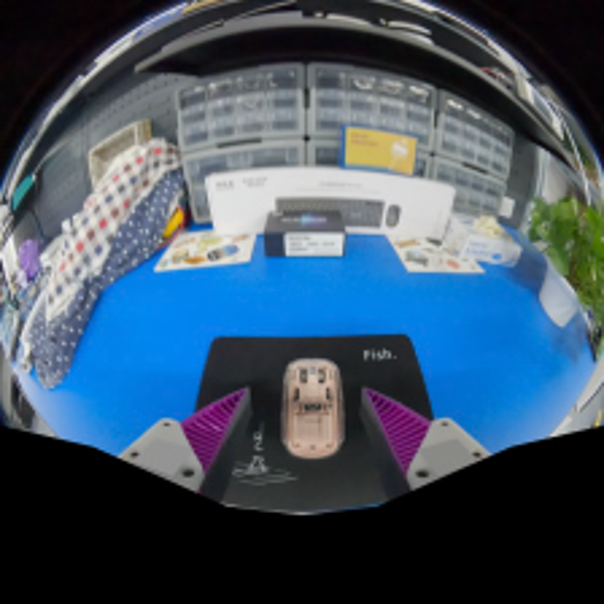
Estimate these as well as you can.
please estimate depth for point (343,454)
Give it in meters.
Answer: Point (343,454) is at a depth of 0.191 meters.
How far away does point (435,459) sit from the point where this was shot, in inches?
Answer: The camera sees point (435,459) at a depth of 2.5 inches.
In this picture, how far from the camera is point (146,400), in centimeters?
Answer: From where the picture was taken, point (146,400) is about 22.6 centimeters away.
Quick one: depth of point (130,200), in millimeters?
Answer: Point (130,200) lies at roughly 381 millimeters from the camera.
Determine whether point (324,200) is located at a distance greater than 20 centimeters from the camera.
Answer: Yes
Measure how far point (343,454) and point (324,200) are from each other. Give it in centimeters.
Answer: Between point (343,454) and point (324,200), the distance is 43.4 centimeters.
